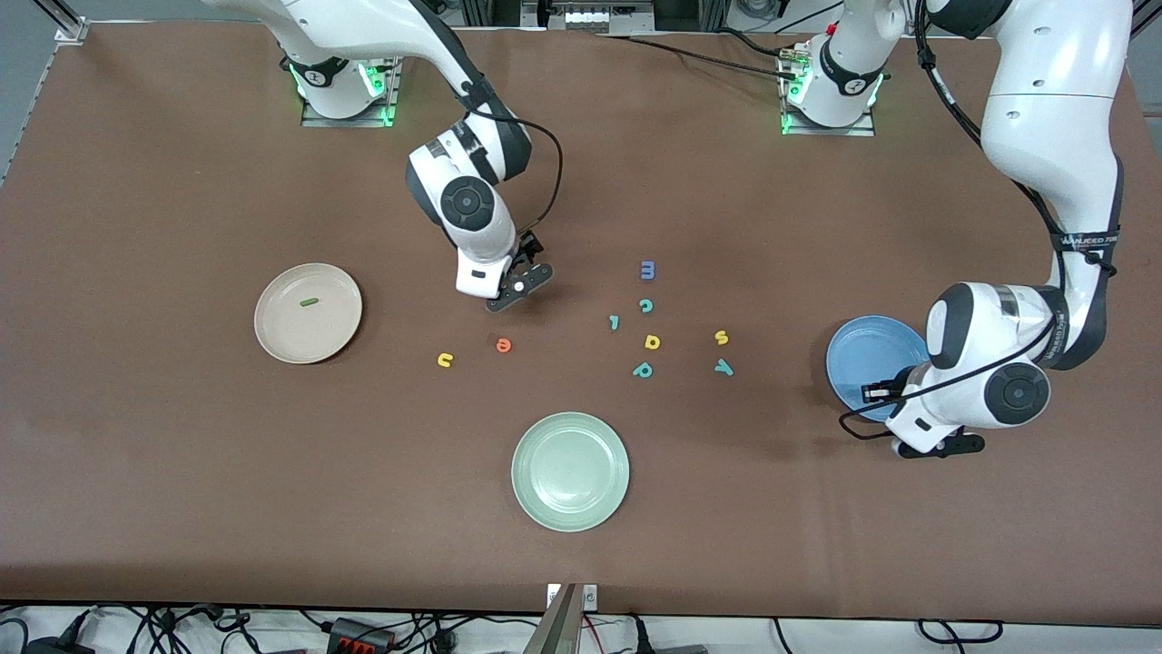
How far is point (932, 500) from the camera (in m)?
1.01
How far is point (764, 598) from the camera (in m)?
0.97
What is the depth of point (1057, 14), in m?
0.60
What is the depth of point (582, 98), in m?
1.28
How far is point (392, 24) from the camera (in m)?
0.69
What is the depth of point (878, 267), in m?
1.16
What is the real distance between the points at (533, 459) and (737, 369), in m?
0.41
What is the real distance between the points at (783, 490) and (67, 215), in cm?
148.4
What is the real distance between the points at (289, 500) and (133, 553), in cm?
25.9
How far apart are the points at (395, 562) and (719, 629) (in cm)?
54.1
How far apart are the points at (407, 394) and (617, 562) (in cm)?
47.1
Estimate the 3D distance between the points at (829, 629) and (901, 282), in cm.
64.1
